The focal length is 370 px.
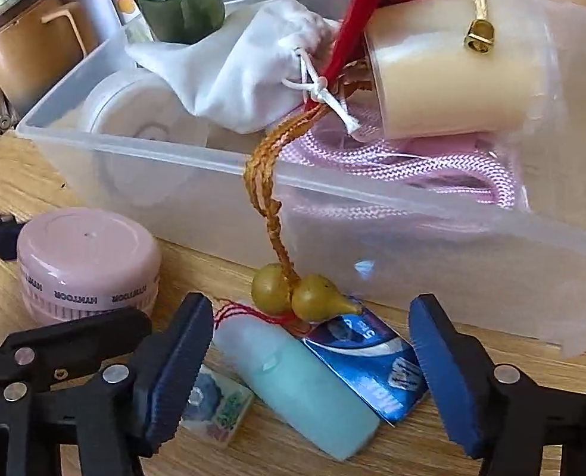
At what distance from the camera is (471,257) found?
8.6cm

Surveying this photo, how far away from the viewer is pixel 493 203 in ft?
0.440

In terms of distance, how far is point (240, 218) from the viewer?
119 mm

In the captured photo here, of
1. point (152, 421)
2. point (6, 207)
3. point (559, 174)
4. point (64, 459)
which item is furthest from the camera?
point (6, 207)

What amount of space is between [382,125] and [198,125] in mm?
94

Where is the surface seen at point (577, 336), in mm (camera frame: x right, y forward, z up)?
(103, 102, -39)

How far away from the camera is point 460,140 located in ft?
0.451

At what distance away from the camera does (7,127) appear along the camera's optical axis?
28.3cm

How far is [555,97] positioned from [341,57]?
8.0cm

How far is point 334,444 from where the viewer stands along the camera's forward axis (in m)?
0.109

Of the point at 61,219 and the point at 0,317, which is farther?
the point at 0,317

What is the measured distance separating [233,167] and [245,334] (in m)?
0.066

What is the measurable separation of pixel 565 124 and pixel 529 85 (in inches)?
3.60

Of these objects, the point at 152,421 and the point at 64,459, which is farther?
the point at 64,459

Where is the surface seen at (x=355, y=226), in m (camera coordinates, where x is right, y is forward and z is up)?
(0.016, 0.096, 0.003)

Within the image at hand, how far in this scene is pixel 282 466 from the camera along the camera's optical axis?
11.4cm

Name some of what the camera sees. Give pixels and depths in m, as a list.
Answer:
- mint tube (314, 379): 0.120 m
- small tile (219, 404): 0.119 m

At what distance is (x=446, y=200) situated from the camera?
7.6cm
